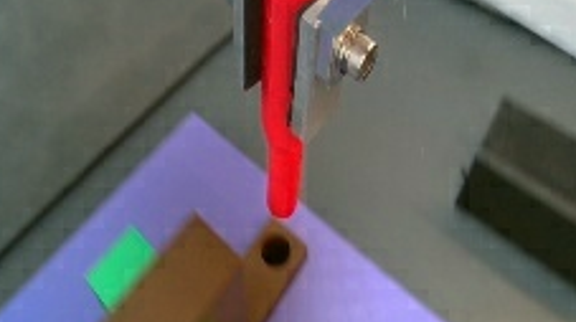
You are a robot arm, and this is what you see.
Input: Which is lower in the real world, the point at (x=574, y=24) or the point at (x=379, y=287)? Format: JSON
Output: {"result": "point at (x=379, y=287)"}
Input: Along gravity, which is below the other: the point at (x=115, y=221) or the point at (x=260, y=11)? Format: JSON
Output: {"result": "point at (x=115, y=221)"}
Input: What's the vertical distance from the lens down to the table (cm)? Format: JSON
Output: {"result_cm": 28.1}
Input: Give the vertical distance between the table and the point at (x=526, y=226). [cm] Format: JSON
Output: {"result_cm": 2.1}
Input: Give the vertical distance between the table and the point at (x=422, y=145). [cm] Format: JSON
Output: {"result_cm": 0.0}
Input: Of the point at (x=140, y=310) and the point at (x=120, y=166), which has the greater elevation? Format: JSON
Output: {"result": "point at (x=140, y=310)"}
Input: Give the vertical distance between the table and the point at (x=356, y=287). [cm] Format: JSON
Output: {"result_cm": 5.3}
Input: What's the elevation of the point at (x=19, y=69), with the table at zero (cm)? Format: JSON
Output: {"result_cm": 6.9}
